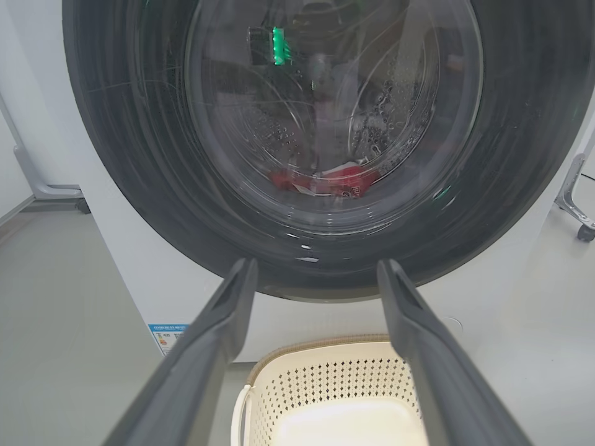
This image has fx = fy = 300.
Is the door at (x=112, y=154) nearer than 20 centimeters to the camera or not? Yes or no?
no
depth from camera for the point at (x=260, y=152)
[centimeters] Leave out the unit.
38.1
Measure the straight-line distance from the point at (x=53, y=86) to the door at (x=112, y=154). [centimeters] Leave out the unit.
7.5
